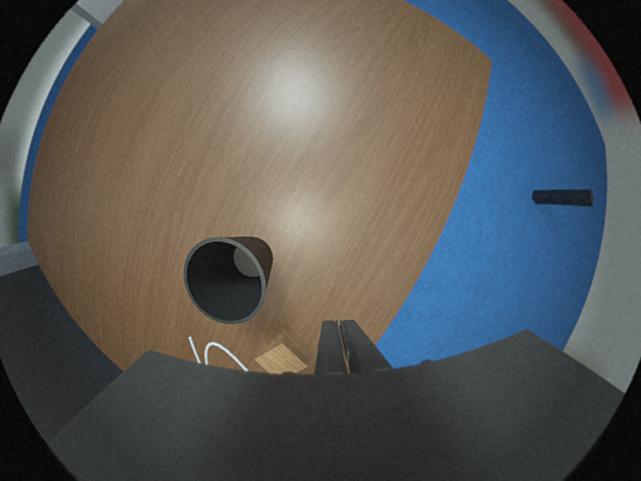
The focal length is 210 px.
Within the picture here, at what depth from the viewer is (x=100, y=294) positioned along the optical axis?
0.735 feet

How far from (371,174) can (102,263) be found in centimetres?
43.1

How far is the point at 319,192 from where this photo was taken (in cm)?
22.1

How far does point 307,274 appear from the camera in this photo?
232 mm

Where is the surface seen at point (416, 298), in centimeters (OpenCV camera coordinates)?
(53.0, 31.9, 106.4)

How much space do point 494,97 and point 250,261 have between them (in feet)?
6.01

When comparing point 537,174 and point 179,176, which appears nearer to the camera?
point 179,176

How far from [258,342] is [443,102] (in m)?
0.40

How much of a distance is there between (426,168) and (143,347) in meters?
0.51

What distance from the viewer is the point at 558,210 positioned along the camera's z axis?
3.463 feet

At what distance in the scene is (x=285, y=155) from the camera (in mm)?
214

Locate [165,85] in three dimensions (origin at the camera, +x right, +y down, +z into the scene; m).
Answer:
(-0.222, -0.222, 0.188)

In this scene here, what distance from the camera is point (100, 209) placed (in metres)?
0.21

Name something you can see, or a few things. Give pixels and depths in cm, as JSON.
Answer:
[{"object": "cup", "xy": [228, 277], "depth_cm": 20.0}]

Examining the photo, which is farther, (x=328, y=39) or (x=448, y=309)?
(x=448, y=309)

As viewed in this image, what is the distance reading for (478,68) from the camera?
199mm

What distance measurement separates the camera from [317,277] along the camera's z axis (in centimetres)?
23.3

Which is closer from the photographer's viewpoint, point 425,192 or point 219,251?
point 219,251
